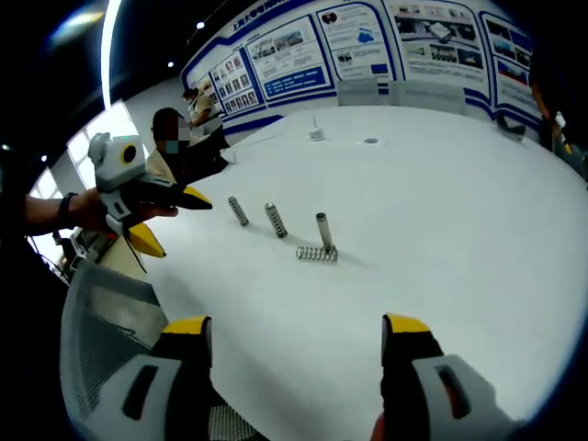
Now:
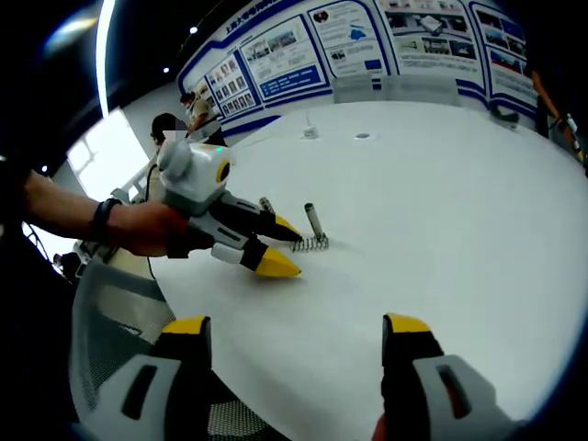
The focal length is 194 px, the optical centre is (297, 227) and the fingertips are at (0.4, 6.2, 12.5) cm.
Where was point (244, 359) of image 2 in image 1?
[244, 359]
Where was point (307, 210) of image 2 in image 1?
[318, 220]
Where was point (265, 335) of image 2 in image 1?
[266, 337]
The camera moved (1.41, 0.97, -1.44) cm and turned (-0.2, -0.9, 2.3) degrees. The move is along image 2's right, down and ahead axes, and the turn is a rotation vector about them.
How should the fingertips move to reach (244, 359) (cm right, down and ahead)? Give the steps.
Match in image 1: (244, 359)
Lens distortion: too large to triangulate
Depth by eye ≈ 16.8 cm
Right of the camera ≈ -5.7 cm
Down from the camera ≈ 14.2 cm
From the fingertips = (right, down, depth) − fingertips = (-5.7, 14.2, 16.8) − (0.4, 6.2, 12.5) = (-6.1, 8.0, 4.3) cm
Would the fingertips close on that exact spot? no
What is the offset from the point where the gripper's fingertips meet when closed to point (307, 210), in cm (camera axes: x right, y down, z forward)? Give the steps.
Match in image 1: (318, 220)
Lens distortion: small
Without the rotation = (318, 220) rotated by (0.2, 0.9, -2.3) degrees = (321, 218)
Shift in x = 321 − 307 = 14 px
Pixels from centre = 321 − 297 = 24 px
Depth = (focal length × move right − pixels from centre × move ahead) ÷ shift = (194 × 1.41 − 24 × (-1.44)) ÷ 14 = (273.54 − (-34.56)) ÷ 14 = 308.1 ÷ 14 = 22.0 cm
Right of the camera = (x − centre x) × depth ÷ focal length = (307 − 297) × 22.0 ÷ 194 = 1.1 cm
Down from the camera = (y − centre y) × depth ÷ focal length = (210 − 227) × 22.0 ÷ 194 = -1.9 cm
From the fingertips = (right, down, depth) − fingertips = (1.1, -1.9, 22.0) − (0.4, 6.2, 12.5) = (0.7, -8.1, 9.5) cm
Would the fingertips close on that exact spot? no
